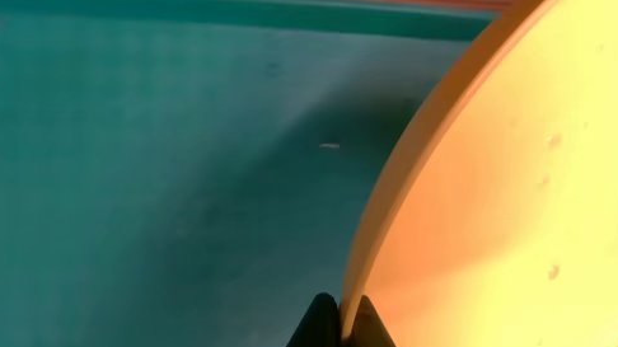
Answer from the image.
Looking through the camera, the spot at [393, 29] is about 9.6 inches away.
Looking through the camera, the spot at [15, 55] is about 9.4 inches away.
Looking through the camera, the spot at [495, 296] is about 4.0 inches away.
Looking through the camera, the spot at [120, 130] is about 9.6 inches away.
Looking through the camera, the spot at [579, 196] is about 3.8 inches away.
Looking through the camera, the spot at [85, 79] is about 9.5 inches away.
